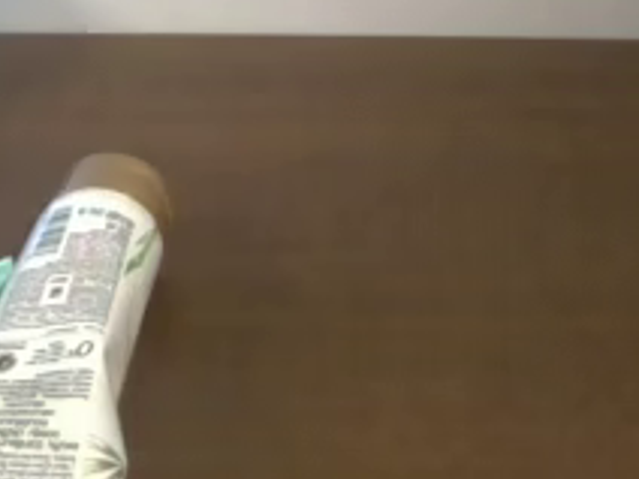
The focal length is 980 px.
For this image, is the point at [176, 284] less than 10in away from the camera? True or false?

False

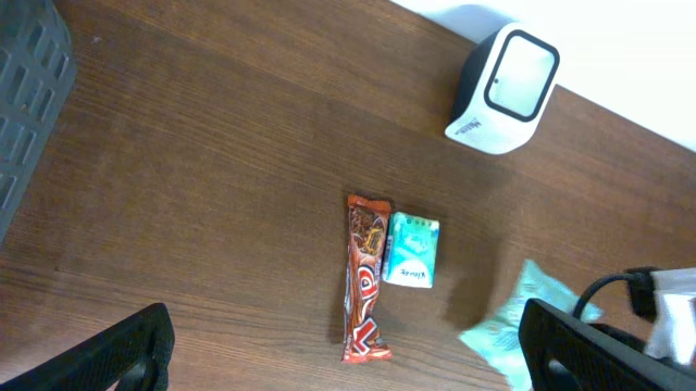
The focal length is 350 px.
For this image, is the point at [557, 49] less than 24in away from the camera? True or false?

True

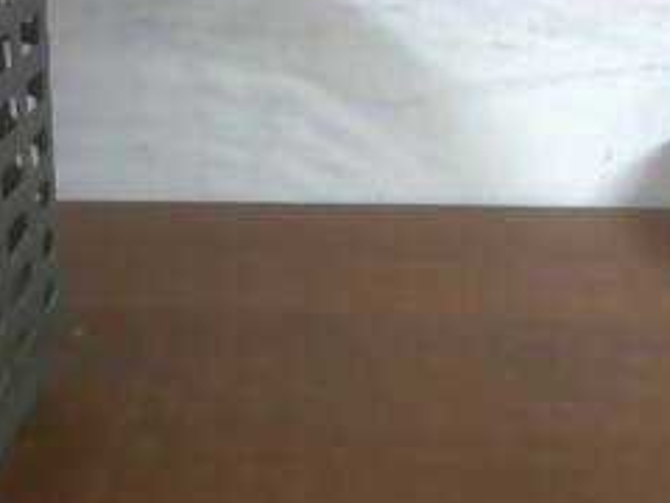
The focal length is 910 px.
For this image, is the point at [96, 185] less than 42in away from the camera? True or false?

True

